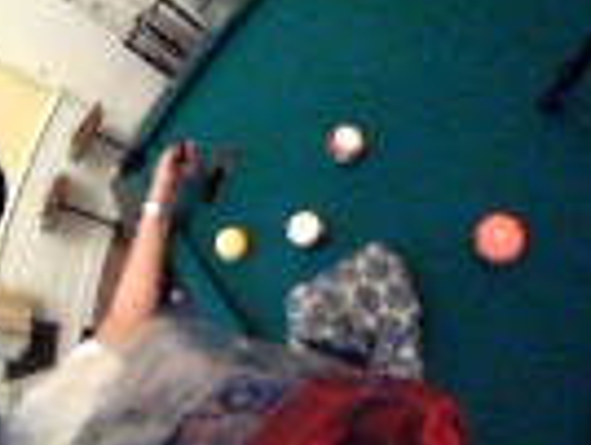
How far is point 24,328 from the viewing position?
1.91 m

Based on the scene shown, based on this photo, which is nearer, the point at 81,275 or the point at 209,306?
the point at 209,306

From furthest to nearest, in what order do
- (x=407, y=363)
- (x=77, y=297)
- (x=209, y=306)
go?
(x=77, y=297) > (x=209, y=306) > (x=407, y=363)

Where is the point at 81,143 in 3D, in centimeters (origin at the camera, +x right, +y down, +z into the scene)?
(-174.9, -67.1, 236.1)

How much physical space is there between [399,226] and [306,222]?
0.14 meters

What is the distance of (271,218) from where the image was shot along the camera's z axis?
2.084 feet

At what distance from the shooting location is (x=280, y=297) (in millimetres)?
561

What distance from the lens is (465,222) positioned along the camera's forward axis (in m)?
0.43

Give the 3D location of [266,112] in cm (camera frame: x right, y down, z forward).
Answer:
(-6.1, -25.9, 76.2)

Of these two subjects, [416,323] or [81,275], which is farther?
[81,275]

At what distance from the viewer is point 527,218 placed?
0.39 m

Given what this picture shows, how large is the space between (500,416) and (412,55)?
1.913 feet

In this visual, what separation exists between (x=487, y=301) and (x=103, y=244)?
3.17m

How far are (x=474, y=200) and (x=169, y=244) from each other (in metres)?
0.60

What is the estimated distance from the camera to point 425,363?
404 mm

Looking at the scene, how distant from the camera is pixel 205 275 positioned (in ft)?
2.05

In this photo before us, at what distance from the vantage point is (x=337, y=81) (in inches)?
26.03

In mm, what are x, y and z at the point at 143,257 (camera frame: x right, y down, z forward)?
(-310, 75, 642)

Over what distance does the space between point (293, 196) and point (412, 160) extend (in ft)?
0.73

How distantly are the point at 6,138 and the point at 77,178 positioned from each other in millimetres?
738

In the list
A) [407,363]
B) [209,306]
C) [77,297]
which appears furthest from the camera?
[77,297]

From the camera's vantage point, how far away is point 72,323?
8.346 ft

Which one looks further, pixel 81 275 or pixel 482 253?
pixel 81 275
